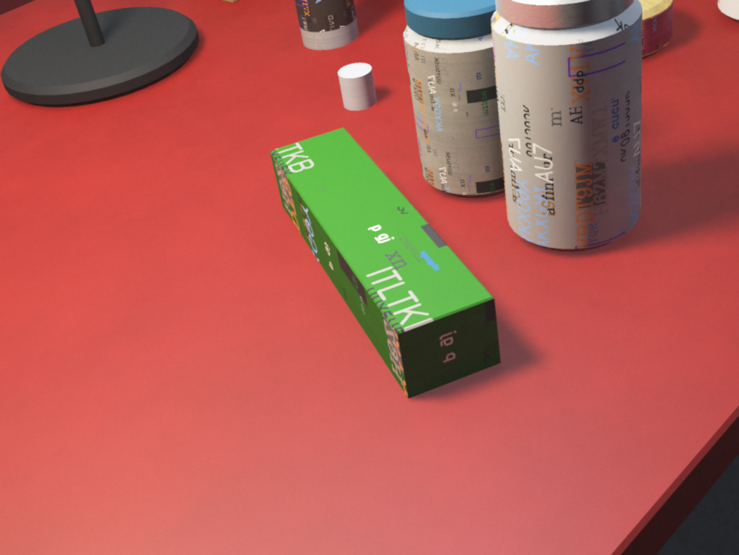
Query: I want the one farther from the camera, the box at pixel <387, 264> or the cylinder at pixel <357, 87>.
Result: The cylinder.
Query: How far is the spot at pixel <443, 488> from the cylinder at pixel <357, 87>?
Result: About 0.355 m.
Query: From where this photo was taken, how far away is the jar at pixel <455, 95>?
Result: About 0.544 m.
